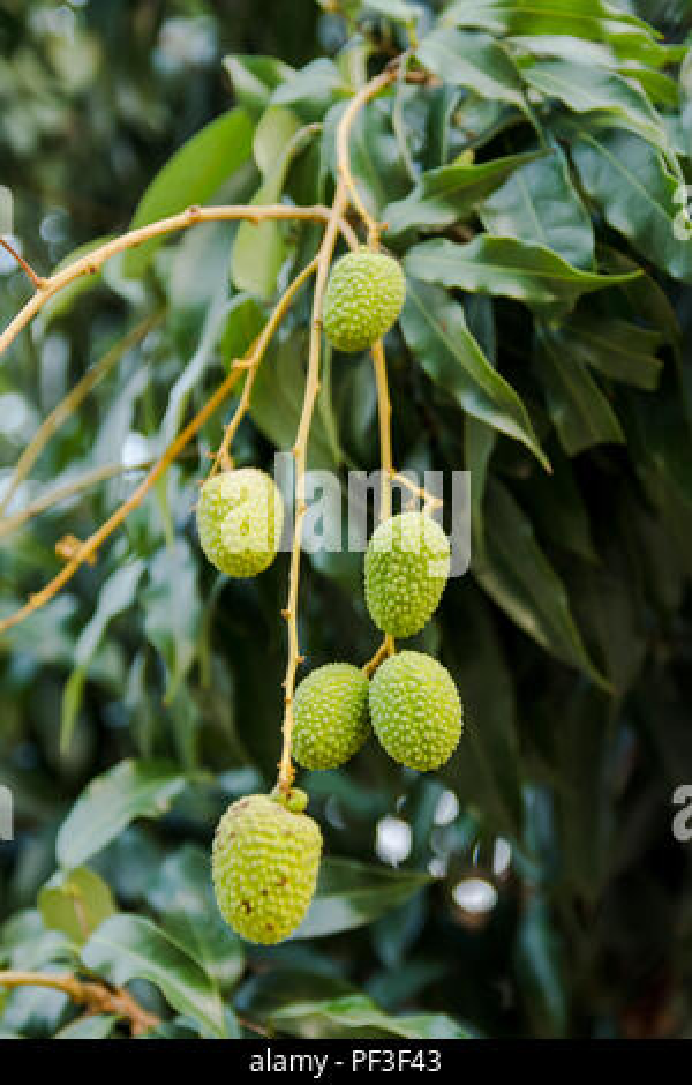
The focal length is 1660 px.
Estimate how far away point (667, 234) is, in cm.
40.5
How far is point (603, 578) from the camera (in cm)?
50.3
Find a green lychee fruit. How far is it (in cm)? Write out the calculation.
Location: (266, 866)
Endpoints: (264, 943), (266, 795)
Size in pixels = sqrt((266 - 264)^2 + (943 - 795)^2) = 148 px
Actual size ≈ 3.0 cm
Distance = focal length * actual size / size in pixels = 1660 * 3.0 / 148 = 33.6 cm
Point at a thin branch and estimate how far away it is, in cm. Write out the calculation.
Location: (312, 398)
Endpoints: (284, 792), (374, 79)
Size in pixels = sqrt((374 - 284)^2 + (792 - 79)^2) = 719 px
Actual size ≈ 16.8 cm
Distance = focal length * actual size / size in pixels = 1660 * 16.8 / 719 = 38.8 cm
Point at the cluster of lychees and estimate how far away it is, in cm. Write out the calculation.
Location: (331, 693)
Endpoints: (282, 936), (379, 257)
Size in pixels = sqrt((379 - 282)^2 + (936 - 257)^2) = 686 px
Actual size ≈ 14.6 cm
Distance = focal length * actual size / size in pixels = 1660 * 14.6 / 686 = 35.3 cm
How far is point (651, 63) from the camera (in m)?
0.435
